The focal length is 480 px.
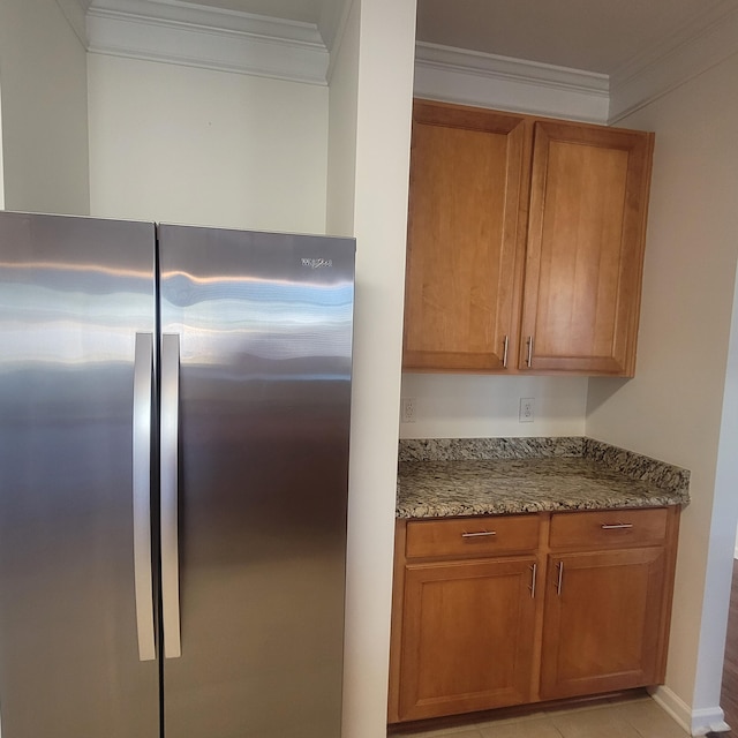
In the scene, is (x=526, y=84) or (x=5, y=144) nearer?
(x=5, y=144)

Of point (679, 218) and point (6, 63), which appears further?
point (679, 218)

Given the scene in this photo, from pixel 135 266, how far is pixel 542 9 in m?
1.74

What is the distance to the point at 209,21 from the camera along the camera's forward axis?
6.17 ft

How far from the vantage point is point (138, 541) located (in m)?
1.18

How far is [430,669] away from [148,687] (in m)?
1.00

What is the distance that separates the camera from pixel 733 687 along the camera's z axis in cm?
213

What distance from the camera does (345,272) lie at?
131cm

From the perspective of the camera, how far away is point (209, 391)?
3.99ft

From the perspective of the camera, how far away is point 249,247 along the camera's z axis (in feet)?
4.00

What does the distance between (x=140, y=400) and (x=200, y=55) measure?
153 cm

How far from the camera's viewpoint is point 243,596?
4.23ft

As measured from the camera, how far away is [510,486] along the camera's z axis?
1945mm

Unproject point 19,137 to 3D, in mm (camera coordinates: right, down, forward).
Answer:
(-981, -648, 1358)

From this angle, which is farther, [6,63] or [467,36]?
[467,36]

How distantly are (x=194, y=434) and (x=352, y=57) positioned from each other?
129cm

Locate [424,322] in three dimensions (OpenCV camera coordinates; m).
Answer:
(0.22, -0.18, 1.91)

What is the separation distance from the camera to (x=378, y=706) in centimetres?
164

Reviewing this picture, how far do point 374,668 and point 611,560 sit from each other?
1001 millimetres

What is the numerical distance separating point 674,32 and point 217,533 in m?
2.42

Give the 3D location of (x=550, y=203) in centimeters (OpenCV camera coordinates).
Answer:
(75, -69, 201)
